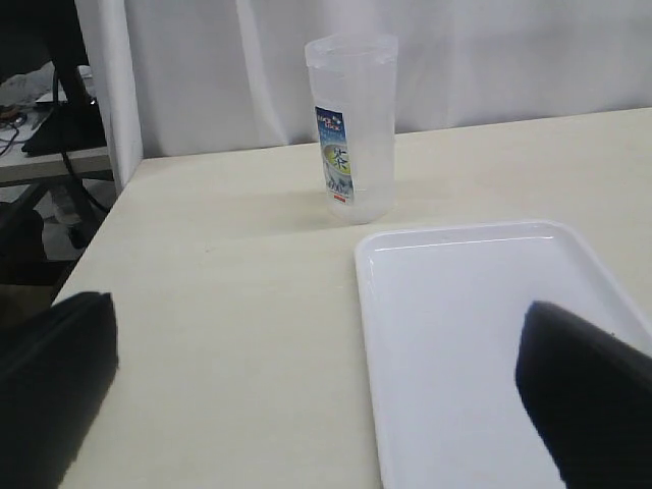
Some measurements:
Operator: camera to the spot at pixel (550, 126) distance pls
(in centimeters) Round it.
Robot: 66 cm
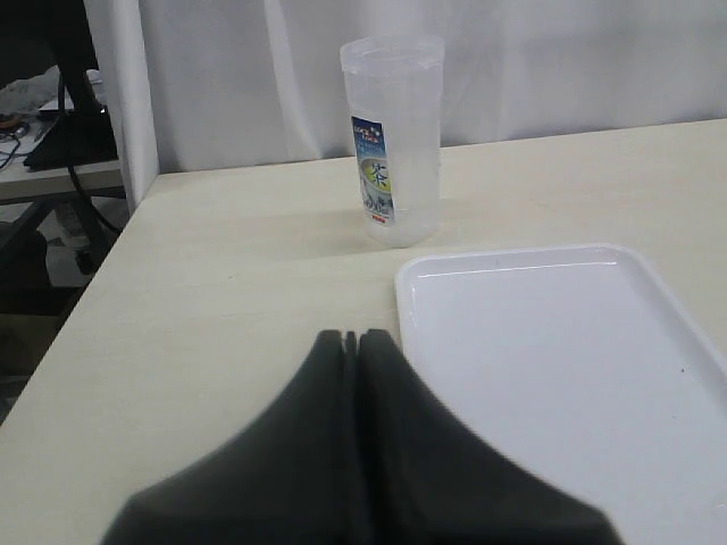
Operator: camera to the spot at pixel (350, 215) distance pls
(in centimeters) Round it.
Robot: 57 cm
